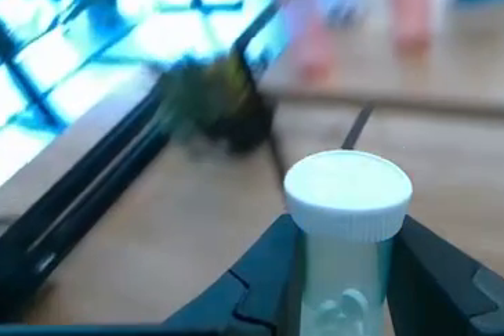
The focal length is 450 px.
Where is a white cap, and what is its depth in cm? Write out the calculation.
Position in the image: (345, 187)
Edges: (285, 188), (409, 201)
Apparent size = sqrt((409 - 285)**2 + (201 - 188)**2) = 125 px
True size ~ 2.5 cm
Depth = focal length * true size / apparent size = 450 * 2.5 / 125 = 9.0 cm
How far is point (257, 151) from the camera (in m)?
0.48
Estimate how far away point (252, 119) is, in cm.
46.1
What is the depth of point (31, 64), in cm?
260.8
